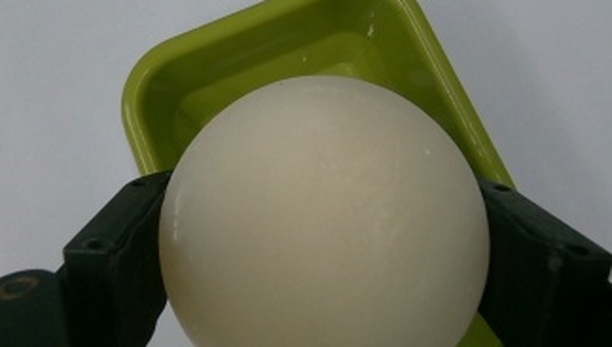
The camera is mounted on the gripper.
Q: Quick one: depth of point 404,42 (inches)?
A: 4.9 inches
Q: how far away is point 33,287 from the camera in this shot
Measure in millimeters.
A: 61 millimeters
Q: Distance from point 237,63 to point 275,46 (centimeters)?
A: 1.3 centimeters
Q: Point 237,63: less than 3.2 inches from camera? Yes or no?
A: No
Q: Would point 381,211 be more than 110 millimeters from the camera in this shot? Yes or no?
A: No
